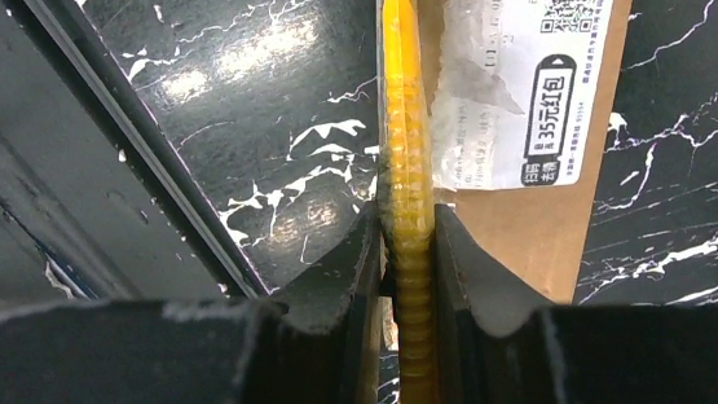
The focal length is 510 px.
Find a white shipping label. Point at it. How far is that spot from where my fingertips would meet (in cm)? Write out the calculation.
Where the fingertips would meet: pixel (407, 210), depth ~ 14.9 cm
White shipping label: pixel (528, 12), depth ~ 14.3 cm
Ahead = object depth - fingertip depth = 14.3 - 14.9 = -0.6 cm
Right of the fingertips ~ 3.4 cm
Down from the fingertips ~ -5.7 cm
Total distance = sqrt(ahead**2 + right**2 + down**2) = sqrt((-0.6)**2 + 3.4**2 + (-5.7)**2) = 6.7 cm
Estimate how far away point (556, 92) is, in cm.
15.6
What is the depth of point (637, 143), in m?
0.25
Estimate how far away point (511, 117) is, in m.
0.16
